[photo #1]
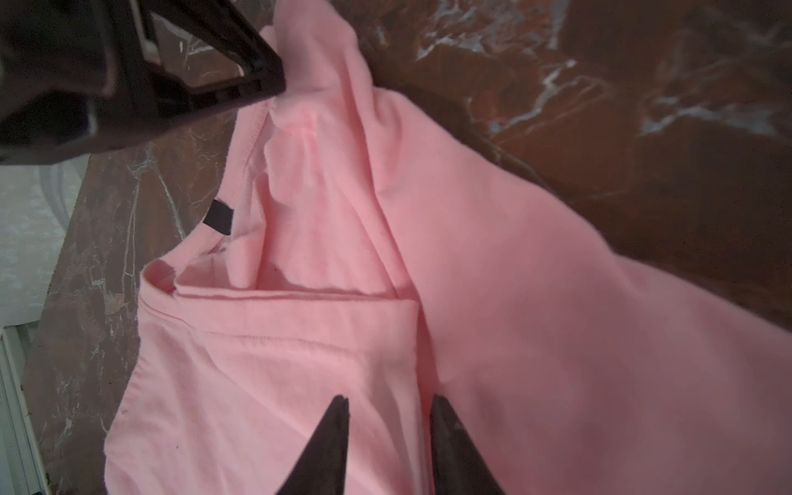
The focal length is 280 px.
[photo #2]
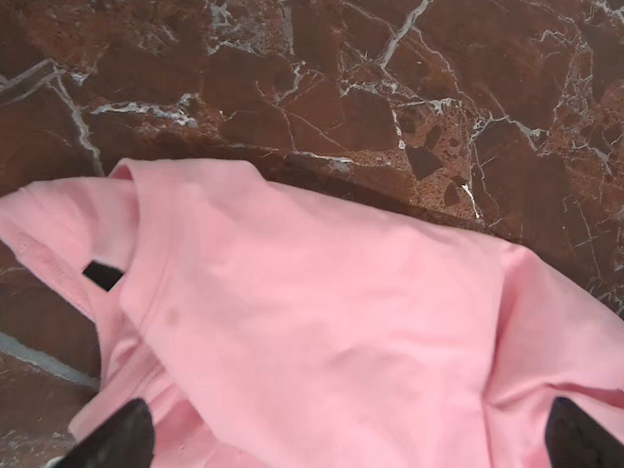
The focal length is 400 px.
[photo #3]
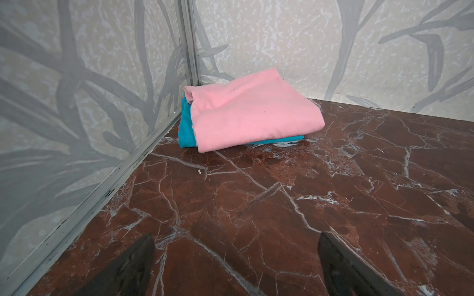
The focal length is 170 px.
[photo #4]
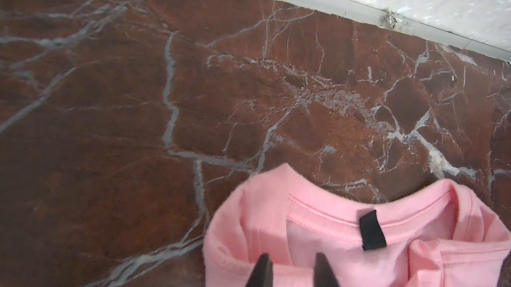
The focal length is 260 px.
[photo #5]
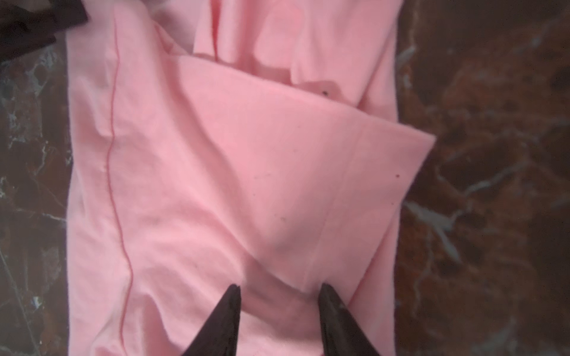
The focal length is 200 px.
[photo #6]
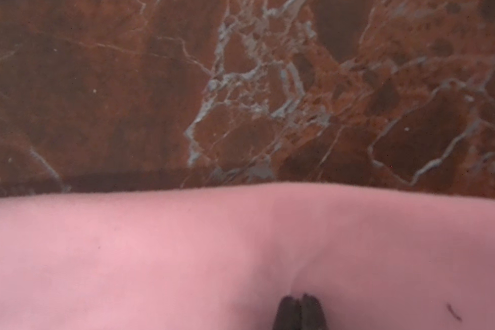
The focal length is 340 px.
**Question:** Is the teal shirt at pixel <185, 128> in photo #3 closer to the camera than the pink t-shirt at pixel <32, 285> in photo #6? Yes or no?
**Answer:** No.

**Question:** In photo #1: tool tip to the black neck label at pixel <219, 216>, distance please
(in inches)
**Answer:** Around 5.7 inches.

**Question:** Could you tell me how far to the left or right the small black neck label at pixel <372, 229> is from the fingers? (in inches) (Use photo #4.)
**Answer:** 2.0 inches right.

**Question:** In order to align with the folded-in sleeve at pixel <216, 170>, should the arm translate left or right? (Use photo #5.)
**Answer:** Left.

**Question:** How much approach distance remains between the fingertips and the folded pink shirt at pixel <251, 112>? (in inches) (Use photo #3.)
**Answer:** Around 8.1 inches.

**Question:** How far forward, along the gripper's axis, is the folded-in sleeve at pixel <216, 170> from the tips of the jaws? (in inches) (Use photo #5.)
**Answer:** Around 1.3 inches.

